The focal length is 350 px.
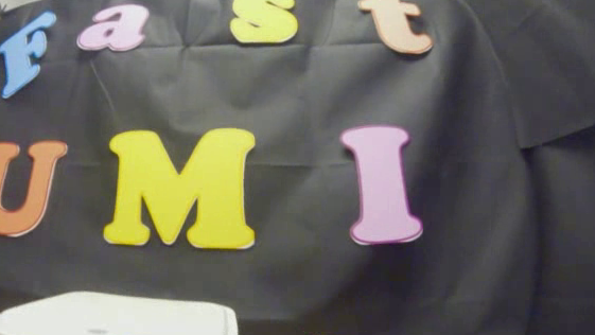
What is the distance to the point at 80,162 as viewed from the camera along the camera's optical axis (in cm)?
71.2

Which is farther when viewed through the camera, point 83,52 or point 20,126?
point 83,52

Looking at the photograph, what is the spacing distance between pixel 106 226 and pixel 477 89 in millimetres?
1016

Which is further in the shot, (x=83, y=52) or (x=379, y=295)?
(x=83, y=52)

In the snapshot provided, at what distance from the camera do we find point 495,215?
2.394ft

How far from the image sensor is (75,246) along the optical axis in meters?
0.65

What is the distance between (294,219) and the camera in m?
0.71

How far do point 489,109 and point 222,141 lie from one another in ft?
2.28

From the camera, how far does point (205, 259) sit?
67.9 cm

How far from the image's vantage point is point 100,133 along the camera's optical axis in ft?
2.42

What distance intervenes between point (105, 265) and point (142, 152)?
317 mm

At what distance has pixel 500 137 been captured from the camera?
767 mm

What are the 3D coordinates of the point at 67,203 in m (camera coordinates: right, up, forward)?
(-0.550, -0.088, 0.676)

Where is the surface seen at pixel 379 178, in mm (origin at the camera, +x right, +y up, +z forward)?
(182, -25, 735)

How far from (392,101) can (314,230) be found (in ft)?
1.31

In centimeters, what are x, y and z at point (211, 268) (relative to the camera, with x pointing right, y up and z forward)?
(-17.8, -24.4, 67.3)

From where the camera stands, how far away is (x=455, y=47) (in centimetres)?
82.5

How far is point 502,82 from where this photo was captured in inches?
31.46

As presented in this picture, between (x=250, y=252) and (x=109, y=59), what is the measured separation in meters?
0.71

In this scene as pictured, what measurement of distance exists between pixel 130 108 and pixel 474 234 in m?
0.91

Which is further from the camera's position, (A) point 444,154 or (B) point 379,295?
(A) point 444,154
